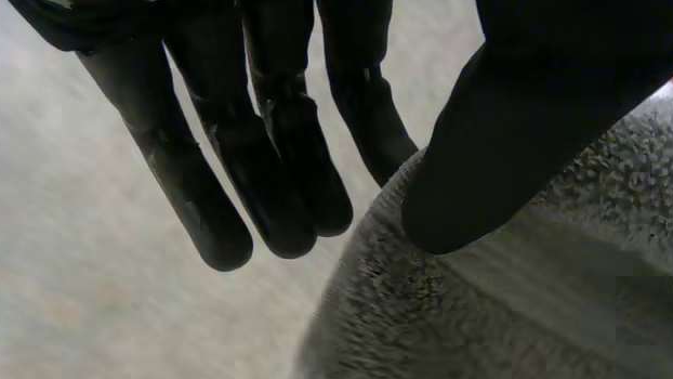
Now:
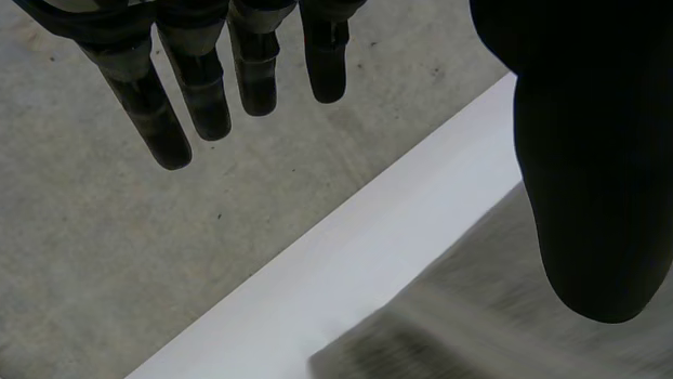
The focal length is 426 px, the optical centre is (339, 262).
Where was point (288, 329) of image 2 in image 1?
out of view
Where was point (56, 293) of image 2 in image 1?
out of view
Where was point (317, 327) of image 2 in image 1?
out of view
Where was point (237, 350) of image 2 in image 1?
out of view
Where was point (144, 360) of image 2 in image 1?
out of view
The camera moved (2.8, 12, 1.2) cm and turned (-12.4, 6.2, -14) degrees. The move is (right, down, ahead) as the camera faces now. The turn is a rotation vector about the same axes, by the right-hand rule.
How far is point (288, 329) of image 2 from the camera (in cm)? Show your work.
Same point in image 1: out of view, so can't triangulate
Estimated depth ≈ 41.8 cm
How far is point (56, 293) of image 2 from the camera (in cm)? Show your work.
Same point in image 1: out of view, so can't triangulate
Estimated depth ≈ 57.1 cm
